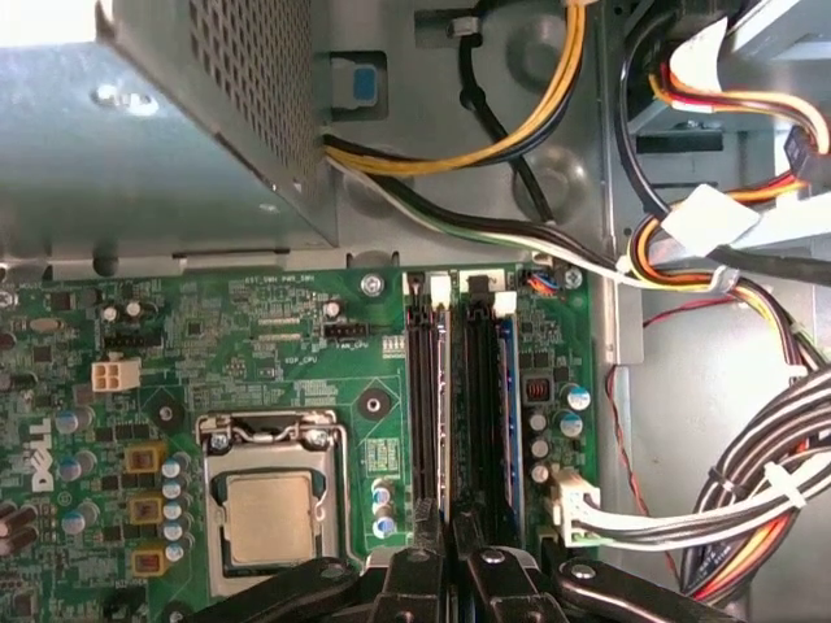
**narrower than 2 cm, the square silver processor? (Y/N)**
N

